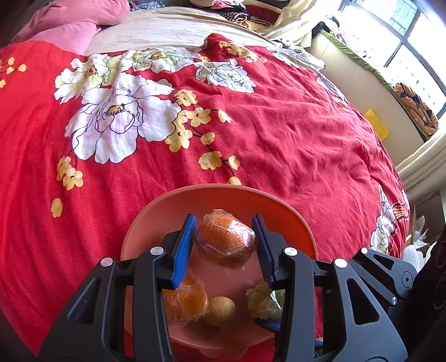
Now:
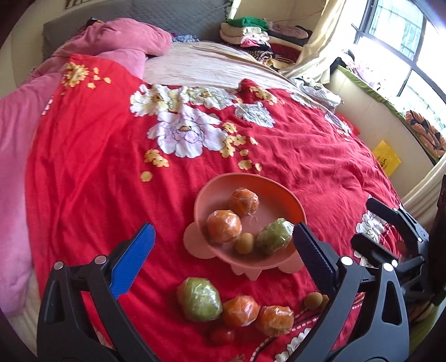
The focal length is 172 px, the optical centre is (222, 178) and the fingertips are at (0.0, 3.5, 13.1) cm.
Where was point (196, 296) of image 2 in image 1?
out of view
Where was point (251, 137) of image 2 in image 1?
[220, 109]
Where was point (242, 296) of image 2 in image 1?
out of view
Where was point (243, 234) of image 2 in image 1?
[214, 301]
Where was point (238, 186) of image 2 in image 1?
[198, 208]
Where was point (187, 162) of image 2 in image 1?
[110, 172]
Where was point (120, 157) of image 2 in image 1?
[33, 176]
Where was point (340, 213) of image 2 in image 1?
[355, 225]
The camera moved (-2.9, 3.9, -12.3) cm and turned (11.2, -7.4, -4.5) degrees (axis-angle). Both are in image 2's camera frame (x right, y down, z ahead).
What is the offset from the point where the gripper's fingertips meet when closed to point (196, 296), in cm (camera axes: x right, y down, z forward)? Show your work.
In image 1: out of view, so can't triangulate
Depth ~ 14.0 cm
Right of the camera ~ -2.6 cm
Down from the camera ~ 11.8 cm
From the fingertips = (right, down, depth) - fingertips = (-2.6, 11.8, 14.0) - (0.0, 3.5, 13.1) = (-2.6, 8.3, 0.9) cm
Would the fingertips close on that exact spot? no
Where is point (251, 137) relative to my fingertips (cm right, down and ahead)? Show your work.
In image 1: (220, 109)
Lens distortion: small
Without the rotation = (220, 109) rotated by (-11.2, 7.4, 4.5) degrees = (246, 146)
Parallax in y = 146 - 137 = 9 px, too small to triangulate
Depth ~ 32.3 cm
Right of the camera ~ 5.6 cm
Down from the camera ~ -7.9 cm
From the fingertips = (right, down, depth) - fingertips = (5.6, -7.9, 32.3) - (0.0, 3.5, 13.1) = (5.6, -11.4, 19.2) cm
Would the fingertips close on that exact spot? no
